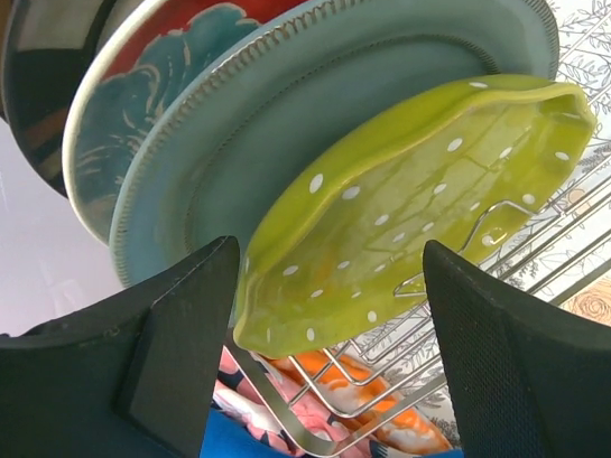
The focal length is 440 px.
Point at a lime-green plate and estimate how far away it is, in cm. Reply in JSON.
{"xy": [412, 178], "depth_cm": 18.6}
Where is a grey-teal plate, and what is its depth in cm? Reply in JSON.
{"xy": [406, 29], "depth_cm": 15.0}
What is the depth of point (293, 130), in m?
0.168
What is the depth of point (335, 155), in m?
0.145
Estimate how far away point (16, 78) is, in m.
0.155
